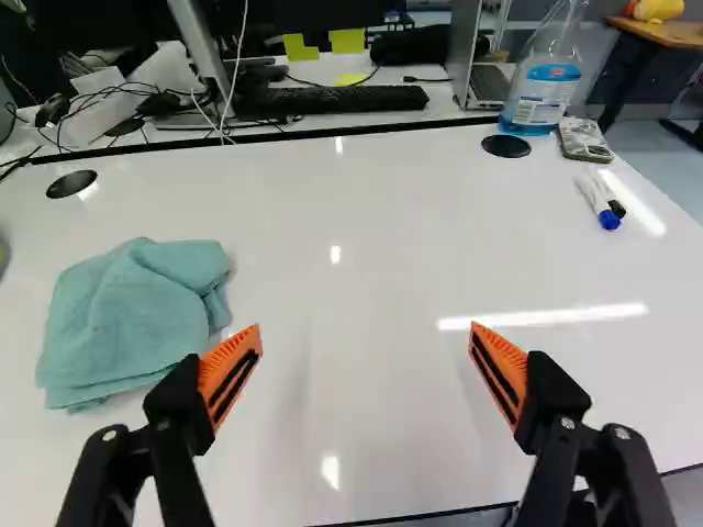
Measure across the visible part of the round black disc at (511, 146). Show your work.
True size ≈ 8.9 cm
Edge pixels: (482, 146), (529, 146)
Apparent size = 529 − 482 = 47 px
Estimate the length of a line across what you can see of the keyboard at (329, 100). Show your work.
True size ≈ 43.5 cm
Edge pixels: (236, 105), (427, 95)
Apparent size = √((427 − 236)² + (105 − 95)²) = 191 px
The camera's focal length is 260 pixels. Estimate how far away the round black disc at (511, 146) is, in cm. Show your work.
Depth = focal length × true size ÷ apparent size = 260 × 8.9 ÷ 47 = 49.2 cm
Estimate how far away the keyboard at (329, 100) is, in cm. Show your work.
Depth = focal length × true size ÷ apparent size = 260 × 43.5 ÷ 191 = 59.2 cm
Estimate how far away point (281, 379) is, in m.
0.248
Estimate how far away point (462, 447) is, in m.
0.210
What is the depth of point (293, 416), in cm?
22.7
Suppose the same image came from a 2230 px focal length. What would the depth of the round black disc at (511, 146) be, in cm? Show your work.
Depth = focal length × true size ÷ apparent size = 2230 × 8.9 ÷ 47 = 422.3 cm
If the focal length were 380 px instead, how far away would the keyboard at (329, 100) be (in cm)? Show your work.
Depth = focal length × true size ÷ apparent size = 380 × 43.5 ÷ 191 = 86.5 cm
